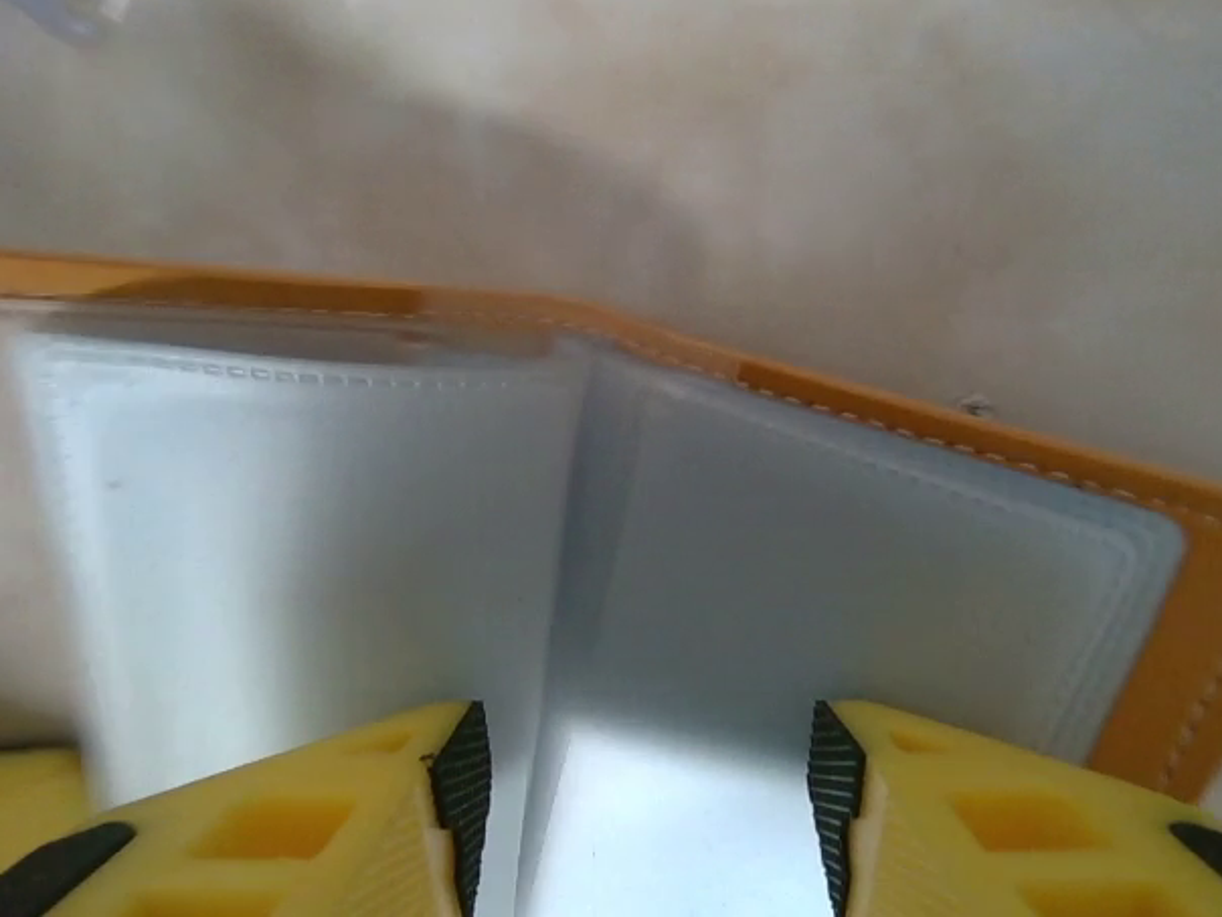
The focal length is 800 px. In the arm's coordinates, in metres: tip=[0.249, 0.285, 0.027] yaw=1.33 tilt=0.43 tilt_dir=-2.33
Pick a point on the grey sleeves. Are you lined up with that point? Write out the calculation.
Grey sleeves: pixel (848, 553)
Where the gripper would land: (670, 713)
Gap right in the picture ≈ 0.020 m
Gap up in the picture ≈ 0.023 m
Picture right, in the arm's axes = (cos(yaw), sin(yaw)) = (cos(1.33), sin(1.33)) = (0.238, 0.971)
Picture up, in the arm's axes = (-sin(yaw), cos(yaw)) = (-0.971, 0.238)
Move = gap right × picture right + gap up × picture up = 0.020 × (0.238, 0.971) + 0.023 × (-0.971, 0.238) = (-0.018, 0.025) m
Goal = tip + move = (0.249, 0.285) + (-0.018, 0.025) = (0.231, 0.310) m
Length of the move = √((-0.018)² + 0.025²) = 0.031 m
Lined up (within 0.02 m)? 0.031 ≥ 0.02, so no
